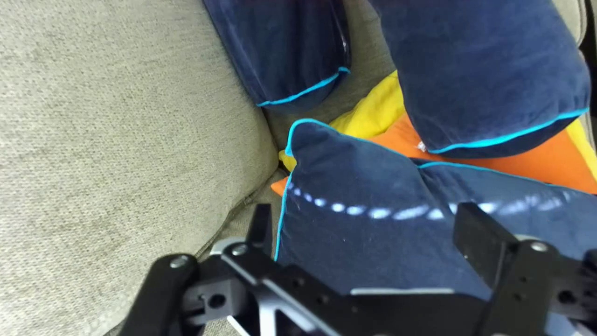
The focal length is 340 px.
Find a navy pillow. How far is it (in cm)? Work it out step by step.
Pixel: (282, 36)
Edges: (229, 56), (350, 56)
Apparent span = 350 - 229 = 121 px
Actual span ~ 16.8 cm
Depth = focal length * actual span / apparent span = 340 * 16.8 / 121 = 47.2 cm
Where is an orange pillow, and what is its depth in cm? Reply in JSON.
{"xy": [552, 164], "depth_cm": 41.6}
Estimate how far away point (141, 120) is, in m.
0.34
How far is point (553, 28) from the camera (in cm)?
30.5
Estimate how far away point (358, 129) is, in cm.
53.5
